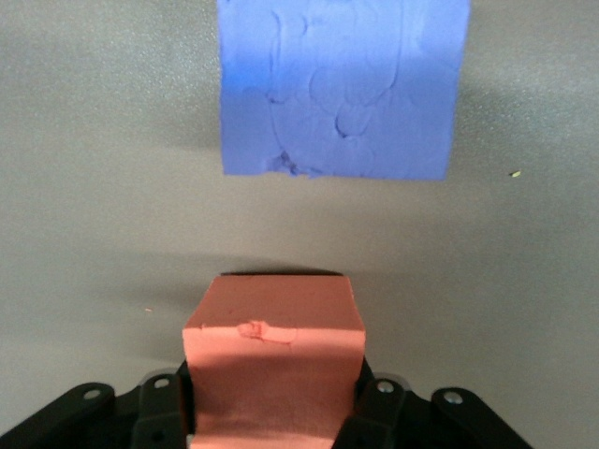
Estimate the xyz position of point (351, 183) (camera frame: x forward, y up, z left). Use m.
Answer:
(0.159, 0.020, -0.021)

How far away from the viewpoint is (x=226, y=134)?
0.096 metres

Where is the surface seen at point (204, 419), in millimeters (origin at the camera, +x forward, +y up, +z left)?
(124, -66, 34)

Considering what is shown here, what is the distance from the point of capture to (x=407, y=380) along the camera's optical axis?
0.635ft

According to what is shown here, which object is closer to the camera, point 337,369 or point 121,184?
point 337,369

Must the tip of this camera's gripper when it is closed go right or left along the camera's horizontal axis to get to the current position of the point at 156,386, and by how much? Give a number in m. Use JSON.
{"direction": "left", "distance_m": 0.035}

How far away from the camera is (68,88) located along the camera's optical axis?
5.83 inches

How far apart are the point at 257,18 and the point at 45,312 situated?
18.3 centimetres

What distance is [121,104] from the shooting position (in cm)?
15.0

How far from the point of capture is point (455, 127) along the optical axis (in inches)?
5.88

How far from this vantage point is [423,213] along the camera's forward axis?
0.533 ft

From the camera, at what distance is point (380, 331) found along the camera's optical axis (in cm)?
18.4

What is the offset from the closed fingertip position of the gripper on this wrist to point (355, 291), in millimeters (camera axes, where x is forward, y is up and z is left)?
(12, 32, -36)

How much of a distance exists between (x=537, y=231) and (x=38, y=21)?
226 mm

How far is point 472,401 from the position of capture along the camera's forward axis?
0.348 feet

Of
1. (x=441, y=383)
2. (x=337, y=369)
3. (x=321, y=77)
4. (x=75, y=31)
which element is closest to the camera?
(x=321, y=77)

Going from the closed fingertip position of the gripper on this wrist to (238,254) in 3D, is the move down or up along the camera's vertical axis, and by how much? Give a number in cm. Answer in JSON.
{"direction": "up", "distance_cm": 5.0}

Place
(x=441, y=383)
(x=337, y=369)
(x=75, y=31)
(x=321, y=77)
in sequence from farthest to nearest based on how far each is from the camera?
(x=441, y=383) → (x=75, y=31) → (x=337, y=369) → (x=321, y=77)

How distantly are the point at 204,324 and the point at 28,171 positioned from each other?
4.53 inches

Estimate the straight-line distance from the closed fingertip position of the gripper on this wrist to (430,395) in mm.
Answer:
91

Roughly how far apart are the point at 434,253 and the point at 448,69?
0.319 feet

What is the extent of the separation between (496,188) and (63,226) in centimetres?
19.8

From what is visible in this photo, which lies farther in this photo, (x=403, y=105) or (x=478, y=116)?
(x=478, y=116)

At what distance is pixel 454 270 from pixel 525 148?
6.1 centimetres

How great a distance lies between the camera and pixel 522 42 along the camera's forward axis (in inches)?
5.44

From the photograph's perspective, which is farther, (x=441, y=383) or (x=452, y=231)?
(x=441, y=383)

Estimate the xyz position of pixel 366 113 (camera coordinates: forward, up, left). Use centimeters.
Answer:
(9.4, 3.0, -1.7)
